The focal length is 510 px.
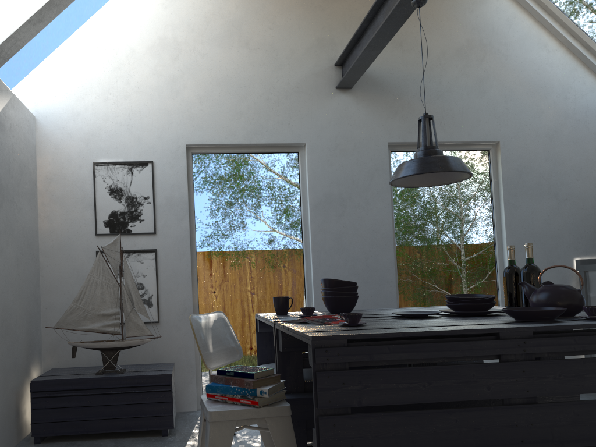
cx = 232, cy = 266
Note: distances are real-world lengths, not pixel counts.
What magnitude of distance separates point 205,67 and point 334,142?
1215mm

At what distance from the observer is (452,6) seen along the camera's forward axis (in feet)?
14.2

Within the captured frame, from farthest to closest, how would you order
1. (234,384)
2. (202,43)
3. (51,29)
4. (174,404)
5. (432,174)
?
1. (51,29)
2. (202,43)
3. (174,404)
4. (432,174)
5. (234,384)

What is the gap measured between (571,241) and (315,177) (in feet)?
7.44

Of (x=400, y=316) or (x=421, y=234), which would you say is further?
(x=421, y=234)

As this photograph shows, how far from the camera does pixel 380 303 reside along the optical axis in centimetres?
418

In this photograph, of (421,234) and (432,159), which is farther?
(421,234)

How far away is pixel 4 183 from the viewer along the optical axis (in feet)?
10.8

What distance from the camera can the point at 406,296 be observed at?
4274mm

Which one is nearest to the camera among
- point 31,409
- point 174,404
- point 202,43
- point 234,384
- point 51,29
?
point 234,384

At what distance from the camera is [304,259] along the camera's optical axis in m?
4.20

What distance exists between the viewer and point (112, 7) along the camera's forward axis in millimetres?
4086

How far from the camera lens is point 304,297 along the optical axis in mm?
4220

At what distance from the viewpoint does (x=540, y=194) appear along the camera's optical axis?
4.34 metres

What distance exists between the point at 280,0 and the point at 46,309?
10.4ft

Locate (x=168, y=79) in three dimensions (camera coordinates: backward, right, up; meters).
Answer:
(-4.10, -0.52, 1.51)

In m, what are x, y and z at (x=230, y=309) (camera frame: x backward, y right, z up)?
(-4.16, -0.04, -0.35)

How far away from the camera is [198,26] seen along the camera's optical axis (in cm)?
414

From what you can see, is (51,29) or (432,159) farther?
(51,29)

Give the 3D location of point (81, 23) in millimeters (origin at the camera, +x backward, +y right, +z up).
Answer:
(-11614, -3453, 5552)

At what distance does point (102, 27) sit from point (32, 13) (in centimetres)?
112

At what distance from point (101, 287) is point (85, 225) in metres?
0.70

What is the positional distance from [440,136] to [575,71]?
4.50ft
